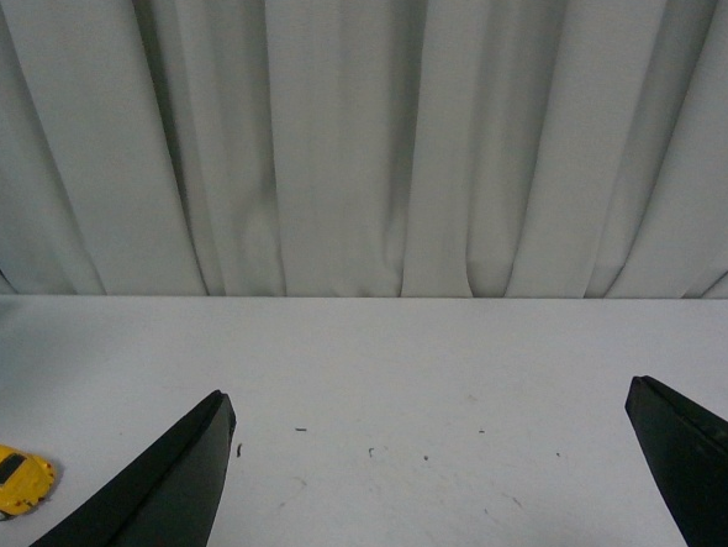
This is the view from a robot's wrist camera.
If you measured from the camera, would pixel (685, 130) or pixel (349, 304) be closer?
Pixel (685, 130) is closer to the camera.
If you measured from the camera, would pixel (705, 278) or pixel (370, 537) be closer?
Pixel (370, 537) is closer to the camera.
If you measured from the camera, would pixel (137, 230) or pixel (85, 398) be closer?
Pixel (85, 398) is closer to the camera.
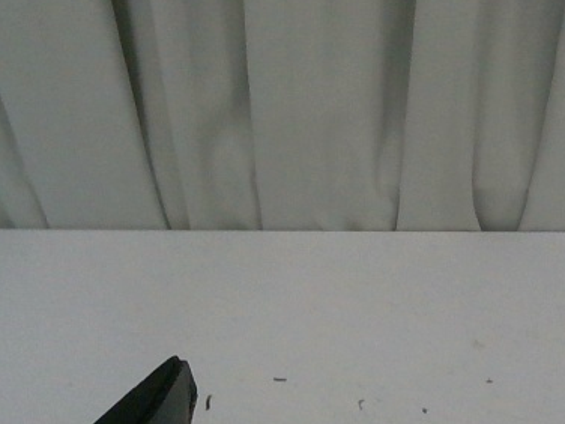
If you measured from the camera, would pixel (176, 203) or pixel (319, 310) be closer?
Pixel (319, 310) is closer to the camera.
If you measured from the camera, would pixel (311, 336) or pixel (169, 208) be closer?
Pixel (311, 336) is closer to the camera.
